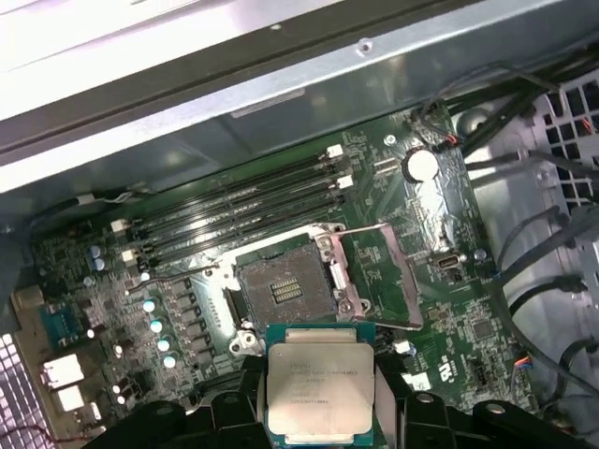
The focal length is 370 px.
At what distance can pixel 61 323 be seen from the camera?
25.4cm

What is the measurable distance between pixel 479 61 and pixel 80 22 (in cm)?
27.0

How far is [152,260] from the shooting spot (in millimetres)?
256

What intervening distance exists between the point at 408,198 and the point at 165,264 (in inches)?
6.91

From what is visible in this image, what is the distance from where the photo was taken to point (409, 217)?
0.842ft

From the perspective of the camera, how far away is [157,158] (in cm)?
18.3

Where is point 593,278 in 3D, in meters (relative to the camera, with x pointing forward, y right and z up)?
(0.182, 0.147, -0.024)

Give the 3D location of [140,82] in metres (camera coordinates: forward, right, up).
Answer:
(0.103, -0.044, 0.041)

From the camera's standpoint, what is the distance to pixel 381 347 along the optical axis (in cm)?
25.6

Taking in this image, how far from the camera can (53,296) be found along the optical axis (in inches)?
9.64

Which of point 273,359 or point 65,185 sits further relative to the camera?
point 65,185

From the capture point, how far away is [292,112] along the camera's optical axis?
0.569ft

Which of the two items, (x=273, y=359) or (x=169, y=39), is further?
(x=169, y=39)

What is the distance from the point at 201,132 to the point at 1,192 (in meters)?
0.072

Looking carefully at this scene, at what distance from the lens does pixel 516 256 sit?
27.2cm

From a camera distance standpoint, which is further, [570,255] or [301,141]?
[570,255]

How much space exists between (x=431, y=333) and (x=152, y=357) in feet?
0.657
